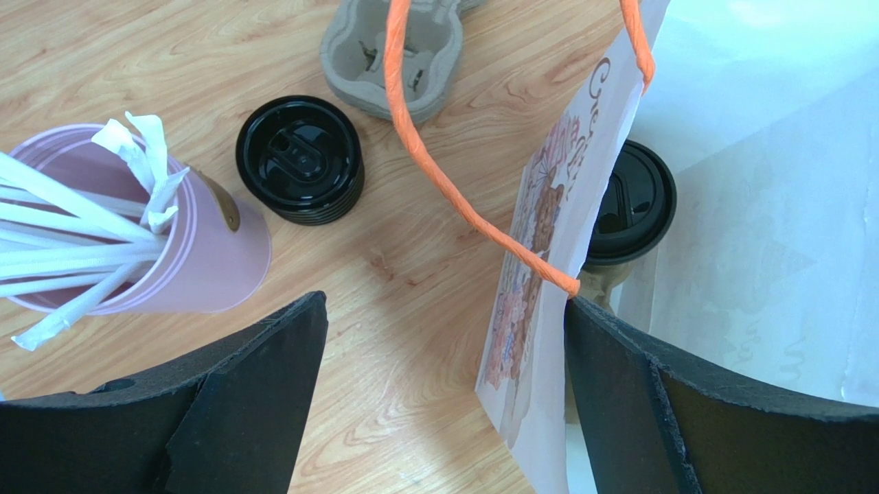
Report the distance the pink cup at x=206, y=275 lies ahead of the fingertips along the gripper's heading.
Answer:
roughly 3.7 in
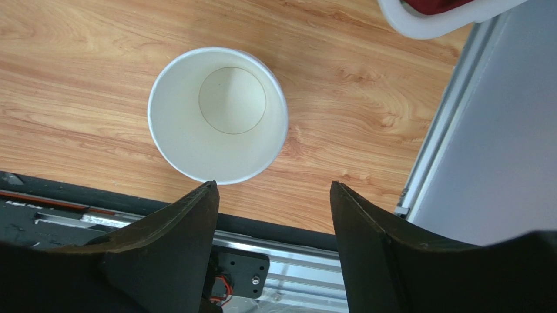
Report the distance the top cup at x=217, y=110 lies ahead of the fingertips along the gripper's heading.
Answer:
roughly 4.6 in
